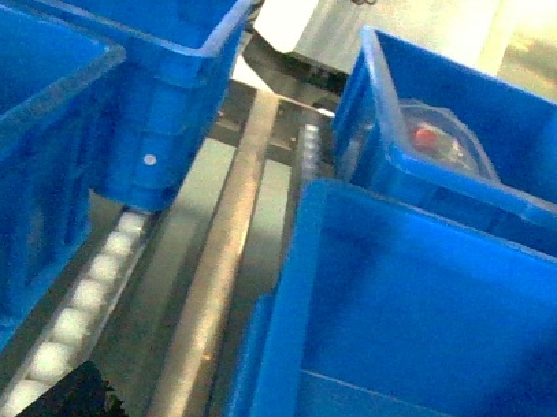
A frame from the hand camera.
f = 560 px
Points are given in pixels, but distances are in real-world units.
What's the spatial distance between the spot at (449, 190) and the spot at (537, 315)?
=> 11.1 cm
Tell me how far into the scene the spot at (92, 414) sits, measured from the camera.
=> 8.5 cm
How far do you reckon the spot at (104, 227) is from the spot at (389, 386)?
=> 31.3 cm
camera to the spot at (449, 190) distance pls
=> 41.3 cm
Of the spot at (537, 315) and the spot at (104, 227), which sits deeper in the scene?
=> the spot at (104, 227)
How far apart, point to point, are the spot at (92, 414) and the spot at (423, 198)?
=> 36.2 cm
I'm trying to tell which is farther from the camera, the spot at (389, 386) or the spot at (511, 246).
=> the spot at (389, 386)
